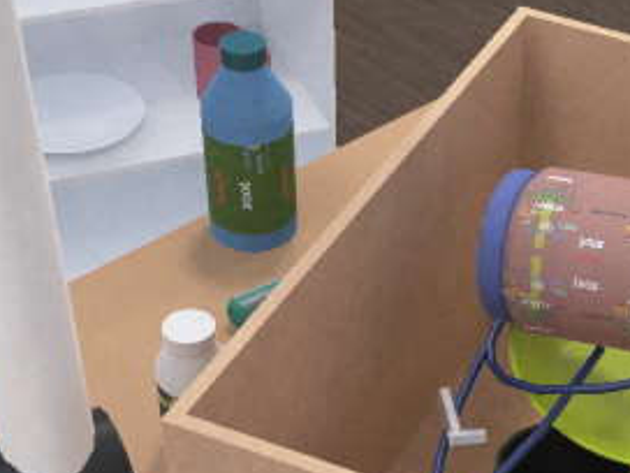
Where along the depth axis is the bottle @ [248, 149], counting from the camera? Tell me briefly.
110.1 cm or so.
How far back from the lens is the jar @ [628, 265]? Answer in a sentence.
The depth is 78.5 cm.
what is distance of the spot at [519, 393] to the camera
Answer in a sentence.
I'd estimate 102.5 cm.
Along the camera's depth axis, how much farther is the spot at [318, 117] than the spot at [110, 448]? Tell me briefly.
163.7 cm, approximately.
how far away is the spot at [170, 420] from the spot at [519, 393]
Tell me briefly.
Straight line: 37.8 cm.
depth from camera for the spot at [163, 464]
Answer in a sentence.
It's 98.8 cm away.
